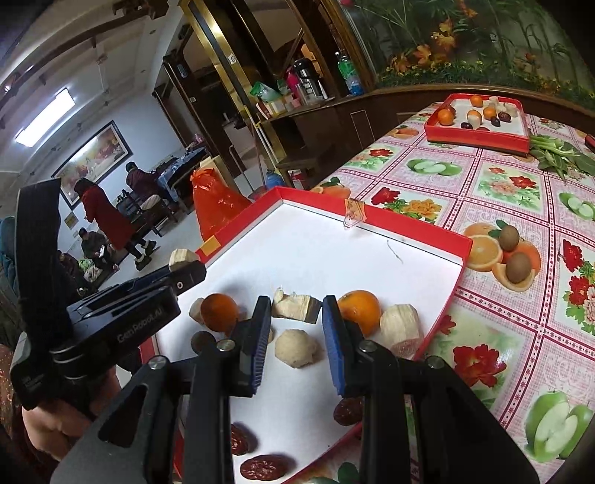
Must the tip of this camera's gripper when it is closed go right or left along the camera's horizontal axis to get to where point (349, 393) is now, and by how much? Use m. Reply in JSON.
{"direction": "right", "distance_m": 0.017}

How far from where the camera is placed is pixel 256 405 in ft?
0.43

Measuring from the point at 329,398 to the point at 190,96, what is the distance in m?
3.92

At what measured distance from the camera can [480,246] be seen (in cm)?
15.7

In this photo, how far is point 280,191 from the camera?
0.32m

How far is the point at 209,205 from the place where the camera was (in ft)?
2.94

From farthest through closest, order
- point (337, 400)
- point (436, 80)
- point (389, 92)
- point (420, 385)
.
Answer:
point (389, 92), point (436, 80), point (337, 400), point (420, 385)

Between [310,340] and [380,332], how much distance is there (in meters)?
0.04

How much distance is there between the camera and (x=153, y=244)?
9.543 ft

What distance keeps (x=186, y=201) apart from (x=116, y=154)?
7.188ft

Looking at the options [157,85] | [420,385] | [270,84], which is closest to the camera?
[420,385]

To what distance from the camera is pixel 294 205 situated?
31.3cm

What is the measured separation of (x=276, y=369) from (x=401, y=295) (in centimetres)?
10.8

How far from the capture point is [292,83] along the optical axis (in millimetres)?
1563

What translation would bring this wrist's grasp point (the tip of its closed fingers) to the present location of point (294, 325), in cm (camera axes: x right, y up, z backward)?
(-0.1, -2.7, -4.7)

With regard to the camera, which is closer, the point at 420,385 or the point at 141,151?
the point at 420,385

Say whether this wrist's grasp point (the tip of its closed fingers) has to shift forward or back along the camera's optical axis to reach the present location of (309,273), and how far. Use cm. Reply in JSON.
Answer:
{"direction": "forward", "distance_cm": 8.4}

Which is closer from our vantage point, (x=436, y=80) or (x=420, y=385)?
(x=420, y=385)

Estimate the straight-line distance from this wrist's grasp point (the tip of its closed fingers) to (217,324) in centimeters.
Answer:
8.2

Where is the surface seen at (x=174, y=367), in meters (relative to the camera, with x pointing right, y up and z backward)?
(-0.044, -0.045, -0.068)

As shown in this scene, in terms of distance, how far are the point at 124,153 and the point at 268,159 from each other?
366.9 centimetres

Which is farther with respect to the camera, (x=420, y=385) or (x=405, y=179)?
(x=405, y=179)

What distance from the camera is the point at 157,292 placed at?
10.6 cm

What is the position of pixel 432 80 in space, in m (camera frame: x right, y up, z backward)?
(0.735, 0.877, -0.815)

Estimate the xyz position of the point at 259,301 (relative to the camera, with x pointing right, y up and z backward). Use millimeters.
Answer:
(-18, -28, -114)

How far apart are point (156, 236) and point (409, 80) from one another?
384.8 cm

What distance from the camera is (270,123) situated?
1.83 meters
